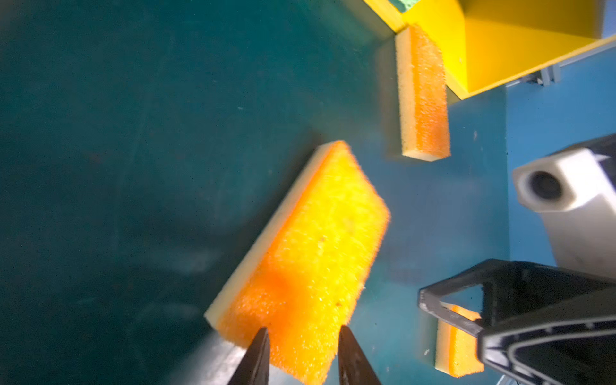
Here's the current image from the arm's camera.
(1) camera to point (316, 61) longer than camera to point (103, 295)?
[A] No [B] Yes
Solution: B
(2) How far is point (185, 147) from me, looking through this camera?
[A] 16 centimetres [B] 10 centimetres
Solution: B
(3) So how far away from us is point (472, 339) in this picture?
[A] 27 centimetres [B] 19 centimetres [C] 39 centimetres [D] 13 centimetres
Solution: A
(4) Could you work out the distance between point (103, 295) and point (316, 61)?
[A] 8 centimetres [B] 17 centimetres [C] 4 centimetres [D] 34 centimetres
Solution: B
